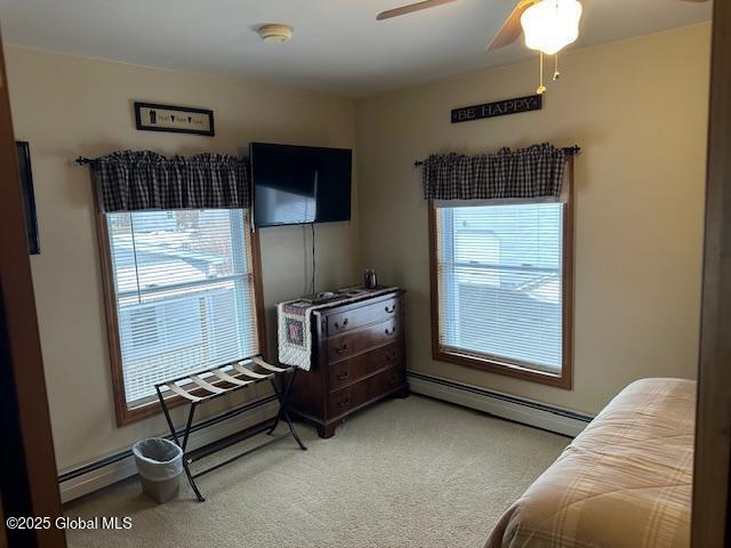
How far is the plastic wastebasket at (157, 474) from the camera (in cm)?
281.0
